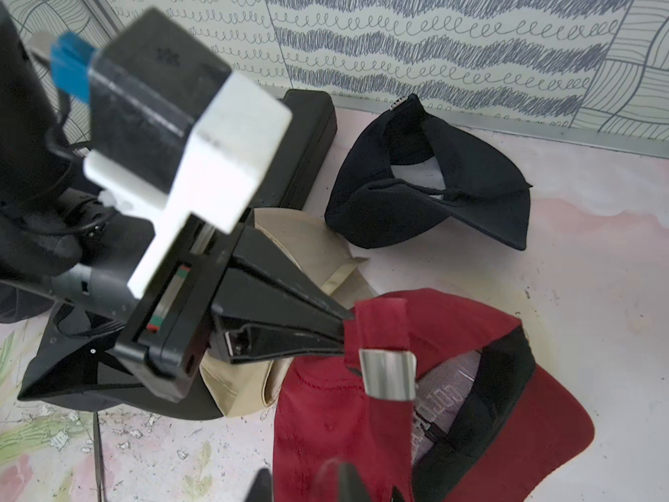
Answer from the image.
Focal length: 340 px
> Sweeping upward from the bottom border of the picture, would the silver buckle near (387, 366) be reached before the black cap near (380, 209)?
yes
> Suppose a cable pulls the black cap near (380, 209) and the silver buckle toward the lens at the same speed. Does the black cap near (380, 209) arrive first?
no
